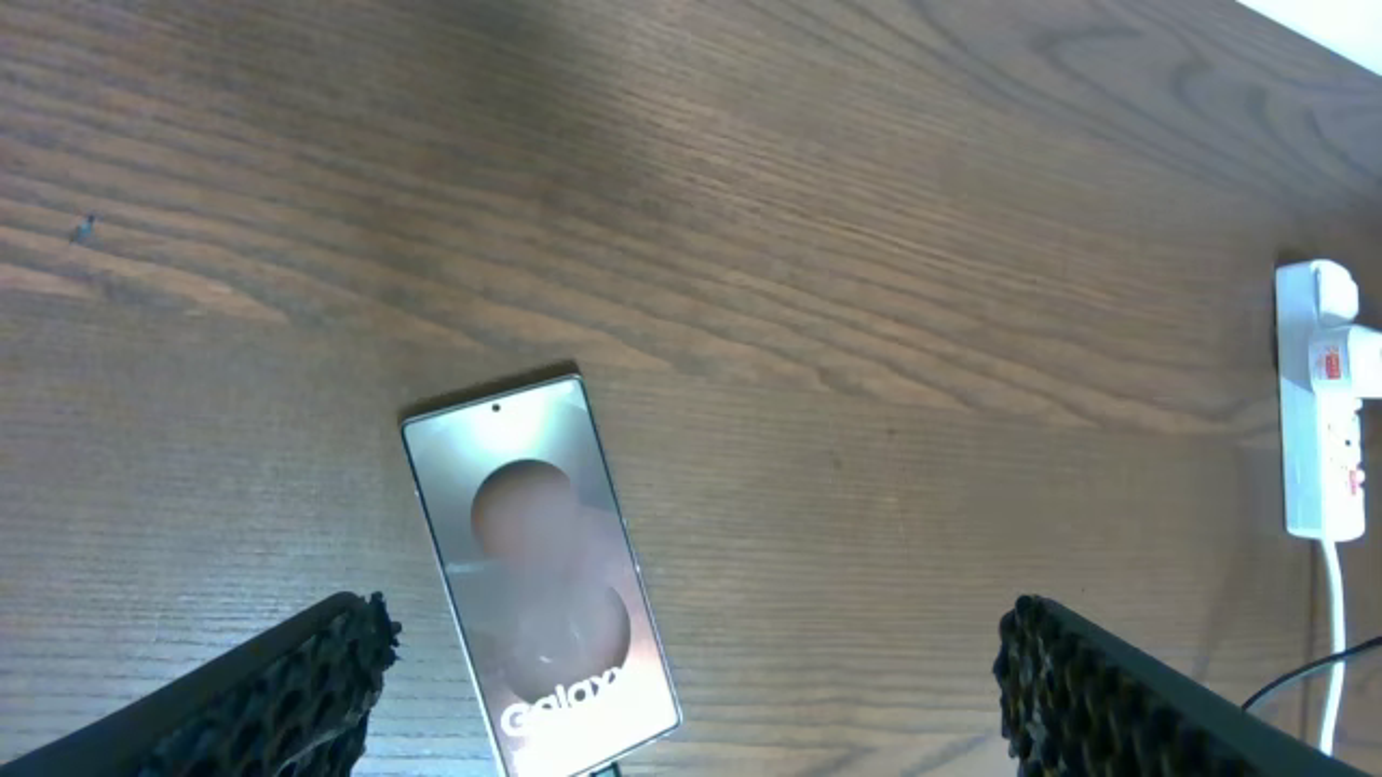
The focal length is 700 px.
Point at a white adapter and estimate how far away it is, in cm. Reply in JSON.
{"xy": [1326, 346], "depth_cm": 48.9}
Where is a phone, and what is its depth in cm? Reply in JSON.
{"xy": [515, 486], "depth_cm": 28.7}
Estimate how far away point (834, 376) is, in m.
0.366
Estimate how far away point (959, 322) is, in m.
0.403
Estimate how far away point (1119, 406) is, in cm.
45.3
